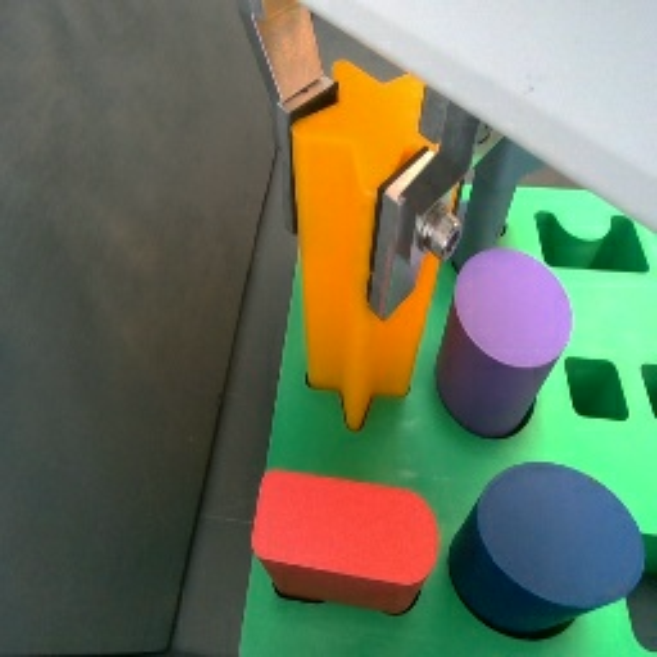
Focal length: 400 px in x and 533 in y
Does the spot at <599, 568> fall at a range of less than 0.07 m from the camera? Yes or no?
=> No.
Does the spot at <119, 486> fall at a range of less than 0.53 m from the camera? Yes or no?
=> Yes.
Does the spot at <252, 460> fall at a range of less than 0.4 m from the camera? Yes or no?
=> Yes.
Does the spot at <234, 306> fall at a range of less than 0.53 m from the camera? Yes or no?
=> Yes.
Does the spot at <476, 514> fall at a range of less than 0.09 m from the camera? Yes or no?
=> No.
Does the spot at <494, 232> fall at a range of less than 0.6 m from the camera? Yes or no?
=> Yes.
